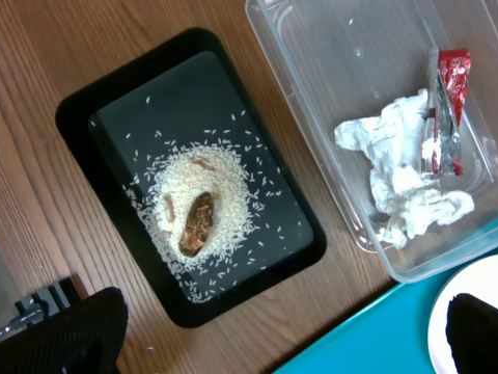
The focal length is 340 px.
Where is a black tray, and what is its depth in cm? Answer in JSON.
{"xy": [182, 76], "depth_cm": 36.8}
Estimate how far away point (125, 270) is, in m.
0.38
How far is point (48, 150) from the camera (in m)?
0.37
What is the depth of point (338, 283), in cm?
39.6
